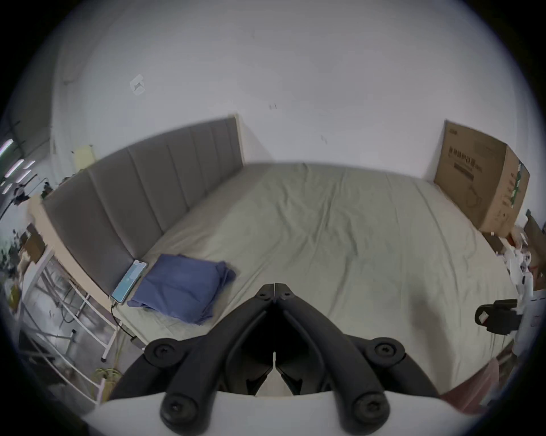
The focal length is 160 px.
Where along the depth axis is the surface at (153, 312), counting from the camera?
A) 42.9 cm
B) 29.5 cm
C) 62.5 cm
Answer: B)
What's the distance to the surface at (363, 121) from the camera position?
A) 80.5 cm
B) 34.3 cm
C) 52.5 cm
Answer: A)
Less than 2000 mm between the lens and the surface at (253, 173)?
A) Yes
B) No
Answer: A)
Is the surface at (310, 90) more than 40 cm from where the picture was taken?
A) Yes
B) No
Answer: A)
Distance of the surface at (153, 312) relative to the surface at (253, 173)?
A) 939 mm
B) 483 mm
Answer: A)
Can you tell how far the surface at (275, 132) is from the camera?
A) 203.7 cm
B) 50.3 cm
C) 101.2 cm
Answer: C)
